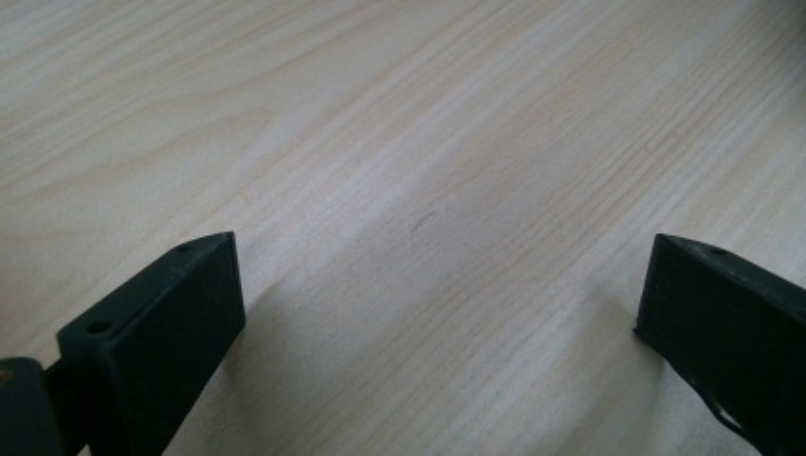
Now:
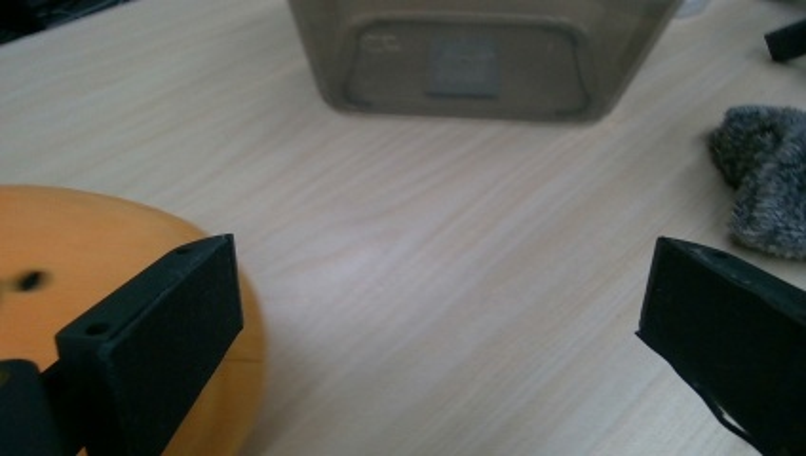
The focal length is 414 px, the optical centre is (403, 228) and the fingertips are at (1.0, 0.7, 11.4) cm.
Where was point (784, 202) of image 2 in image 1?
out of view
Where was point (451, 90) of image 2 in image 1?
out of view
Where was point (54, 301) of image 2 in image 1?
out of view
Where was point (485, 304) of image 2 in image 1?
[421, 231]
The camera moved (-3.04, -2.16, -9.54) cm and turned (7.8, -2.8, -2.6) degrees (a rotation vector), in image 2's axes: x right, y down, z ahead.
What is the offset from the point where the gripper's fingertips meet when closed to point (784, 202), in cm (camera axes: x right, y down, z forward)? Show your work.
Same point in image 1: out of view, so can't triangulate
Depth by eye ≈ 19.3 cm
Right of the camera ≈ 18.0 cm
Down from the camera ≈ -1.2 cm
Offset = (right, down, depth) - fingertips = (18.0, -1.2, 19.3) - (1.0, 0.7, 11.4) = (17.0, -1.9, 7.9) cm
Between the fingers? no
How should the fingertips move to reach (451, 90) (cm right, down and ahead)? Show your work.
Same point in image 1: out of view, so can't triangulate
Depth by eye ≈ 28.0 cm
Right of the camera = (x - centre x) · depth / focal length = (451 - 403) · 28.0 / 414 = 3.2 cm
Down from the camera = (y - centre y) · depth / focal length = (90 - 228) · 28.0 / 414 = -9.3 cm
Offset = (right, down, depth) - fingertips = (3.2, -9.3, 28.0) - (1.0, 0.7, 11.4) = (2.2, -10.0, 16.6) cm
Between the fingers? no
